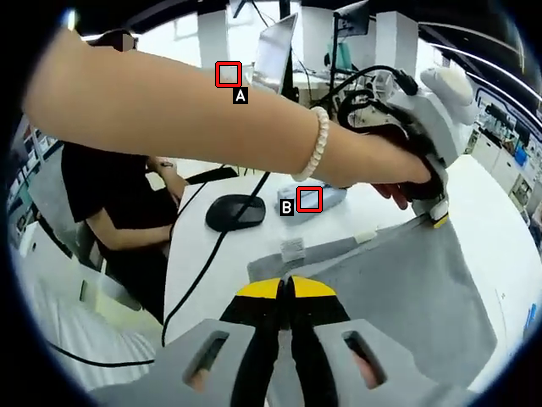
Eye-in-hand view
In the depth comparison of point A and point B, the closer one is point B.
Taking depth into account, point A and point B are 168.4 inches apart.
